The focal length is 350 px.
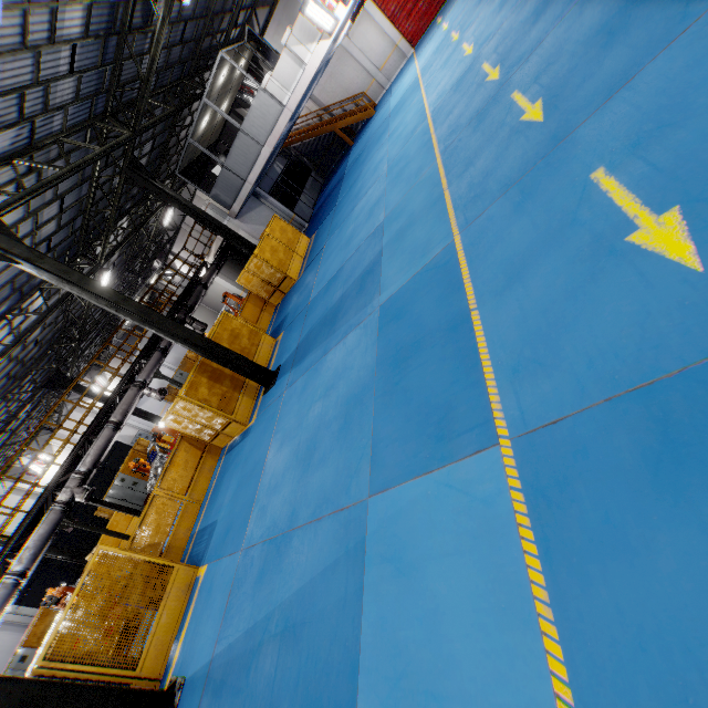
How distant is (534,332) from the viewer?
375cm

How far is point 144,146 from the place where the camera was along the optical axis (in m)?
18.3

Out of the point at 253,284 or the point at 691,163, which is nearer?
the point at 691,163

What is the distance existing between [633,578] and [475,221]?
515 cm

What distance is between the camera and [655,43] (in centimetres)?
441

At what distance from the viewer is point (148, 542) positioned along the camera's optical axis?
32.4ft

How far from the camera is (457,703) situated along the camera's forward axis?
2.65m

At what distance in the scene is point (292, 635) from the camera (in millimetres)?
4555

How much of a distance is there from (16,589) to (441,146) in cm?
1676

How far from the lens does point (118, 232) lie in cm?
2197

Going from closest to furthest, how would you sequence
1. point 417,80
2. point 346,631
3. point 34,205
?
1. point 346,631
2. point 34,205
3. point 417,80

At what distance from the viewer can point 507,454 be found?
10.9ft

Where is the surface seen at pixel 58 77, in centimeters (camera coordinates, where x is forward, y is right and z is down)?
(994, -831, -775)

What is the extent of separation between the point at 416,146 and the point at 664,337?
414 inches

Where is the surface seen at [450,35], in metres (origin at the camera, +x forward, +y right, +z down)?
(15.19, 4.15, -13.65)

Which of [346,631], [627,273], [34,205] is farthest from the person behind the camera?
[34,205]

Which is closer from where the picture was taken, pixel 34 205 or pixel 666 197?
pixel 666 197

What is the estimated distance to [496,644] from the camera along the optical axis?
8.63 feet

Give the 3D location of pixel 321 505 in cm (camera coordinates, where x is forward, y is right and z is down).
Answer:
(550, -51, 235)

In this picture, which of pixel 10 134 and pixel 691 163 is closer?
pixel 691 163

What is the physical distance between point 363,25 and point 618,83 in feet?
80.2

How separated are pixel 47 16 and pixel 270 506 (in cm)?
1268

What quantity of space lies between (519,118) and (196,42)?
18370mm
